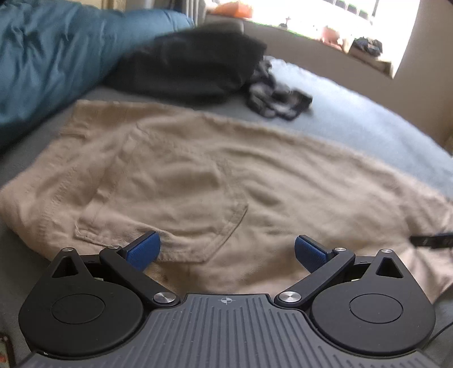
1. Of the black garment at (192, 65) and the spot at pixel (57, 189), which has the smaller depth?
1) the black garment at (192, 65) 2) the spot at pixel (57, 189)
2)
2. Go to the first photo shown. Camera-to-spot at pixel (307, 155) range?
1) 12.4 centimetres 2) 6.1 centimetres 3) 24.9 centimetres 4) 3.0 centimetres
3)
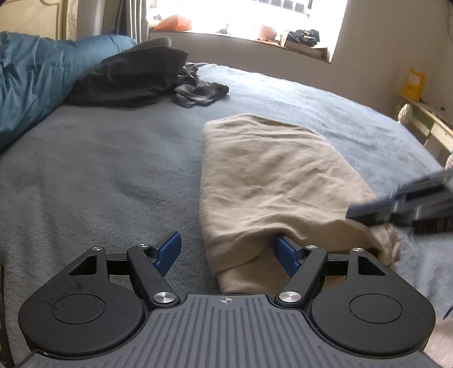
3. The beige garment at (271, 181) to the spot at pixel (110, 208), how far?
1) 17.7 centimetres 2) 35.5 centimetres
1)
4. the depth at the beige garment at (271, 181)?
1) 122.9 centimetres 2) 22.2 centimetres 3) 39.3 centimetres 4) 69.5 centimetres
2)
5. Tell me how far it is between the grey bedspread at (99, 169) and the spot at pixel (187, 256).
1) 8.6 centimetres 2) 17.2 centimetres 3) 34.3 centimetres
2)
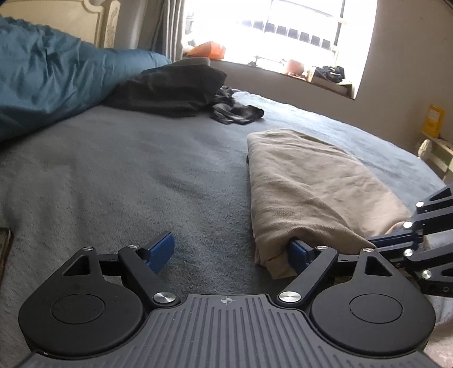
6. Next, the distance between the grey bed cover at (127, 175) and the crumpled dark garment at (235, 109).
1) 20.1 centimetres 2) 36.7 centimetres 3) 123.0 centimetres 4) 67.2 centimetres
2)
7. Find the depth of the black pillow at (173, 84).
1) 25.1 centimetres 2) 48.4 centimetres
2)
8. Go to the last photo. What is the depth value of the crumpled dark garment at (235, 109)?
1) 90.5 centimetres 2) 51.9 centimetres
2)
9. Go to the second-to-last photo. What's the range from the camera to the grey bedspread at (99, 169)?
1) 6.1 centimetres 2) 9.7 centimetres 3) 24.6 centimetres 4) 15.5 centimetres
3)
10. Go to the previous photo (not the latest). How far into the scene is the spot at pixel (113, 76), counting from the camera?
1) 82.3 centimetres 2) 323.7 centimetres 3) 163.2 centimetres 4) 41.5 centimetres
4)
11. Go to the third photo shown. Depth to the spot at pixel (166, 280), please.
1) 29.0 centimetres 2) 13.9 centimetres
2)
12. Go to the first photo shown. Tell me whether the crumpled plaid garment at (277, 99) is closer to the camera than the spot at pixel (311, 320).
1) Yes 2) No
2)
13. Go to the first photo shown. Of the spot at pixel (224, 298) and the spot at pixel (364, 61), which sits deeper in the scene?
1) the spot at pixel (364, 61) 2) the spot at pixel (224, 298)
1)
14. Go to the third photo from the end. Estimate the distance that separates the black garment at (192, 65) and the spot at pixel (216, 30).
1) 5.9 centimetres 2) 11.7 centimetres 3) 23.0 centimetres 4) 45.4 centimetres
2)
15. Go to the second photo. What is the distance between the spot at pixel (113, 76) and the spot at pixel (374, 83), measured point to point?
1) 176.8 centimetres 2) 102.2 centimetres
1)
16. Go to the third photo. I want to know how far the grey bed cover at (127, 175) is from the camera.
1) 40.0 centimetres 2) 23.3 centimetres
2)
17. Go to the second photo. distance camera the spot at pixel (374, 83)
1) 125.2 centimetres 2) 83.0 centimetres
1)
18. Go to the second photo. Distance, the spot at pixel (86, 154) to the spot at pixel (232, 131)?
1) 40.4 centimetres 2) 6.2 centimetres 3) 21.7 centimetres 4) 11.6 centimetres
3)
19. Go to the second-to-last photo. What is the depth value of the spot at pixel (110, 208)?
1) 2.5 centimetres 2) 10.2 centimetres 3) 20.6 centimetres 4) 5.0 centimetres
3)
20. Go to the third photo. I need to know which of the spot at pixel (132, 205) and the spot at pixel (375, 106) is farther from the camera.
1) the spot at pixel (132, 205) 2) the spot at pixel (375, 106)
2)
